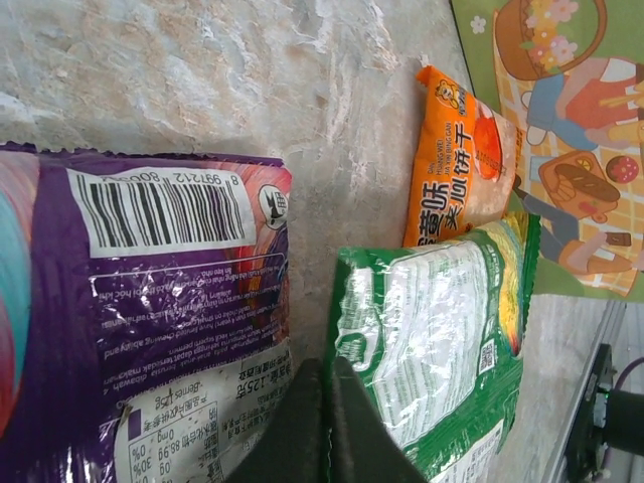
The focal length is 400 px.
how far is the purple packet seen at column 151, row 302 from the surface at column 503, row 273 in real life around 13.4 cm
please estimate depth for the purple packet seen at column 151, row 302 around 6.7 cm
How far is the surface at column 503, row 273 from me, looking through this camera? around 15.5 cm
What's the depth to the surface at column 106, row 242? around 6.2 cm
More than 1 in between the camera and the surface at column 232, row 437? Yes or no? yes
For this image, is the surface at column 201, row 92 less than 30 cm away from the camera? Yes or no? yes
